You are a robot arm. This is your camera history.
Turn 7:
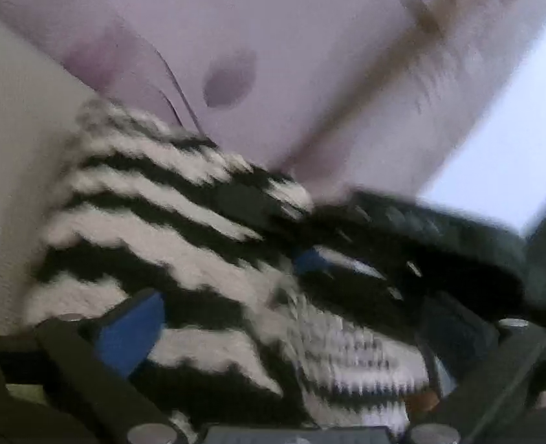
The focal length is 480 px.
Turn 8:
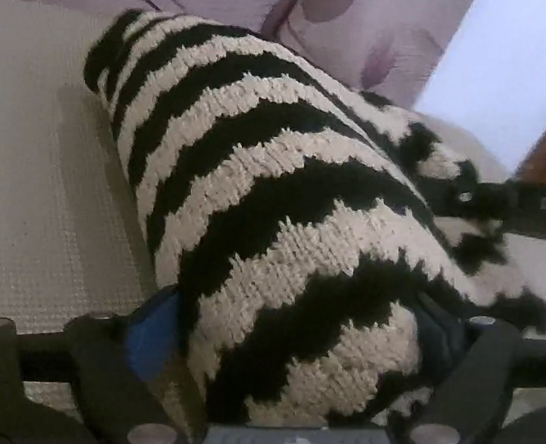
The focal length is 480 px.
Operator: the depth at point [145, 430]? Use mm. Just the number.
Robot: 65
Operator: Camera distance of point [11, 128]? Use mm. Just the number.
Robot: 220
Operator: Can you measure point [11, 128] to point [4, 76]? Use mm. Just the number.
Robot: 54
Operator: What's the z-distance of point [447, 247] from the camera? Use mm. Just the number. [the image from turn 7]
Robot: 182
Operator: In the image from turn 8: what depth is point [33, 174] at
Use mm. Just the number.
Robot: 207
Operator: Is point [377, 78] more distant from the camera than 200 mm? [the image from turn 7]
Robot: yes
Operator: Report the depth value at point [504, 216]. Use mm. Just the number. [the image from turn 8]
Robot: 204
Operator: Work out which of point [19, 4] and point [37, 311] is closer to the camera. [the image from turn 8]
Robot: point [37, 311]
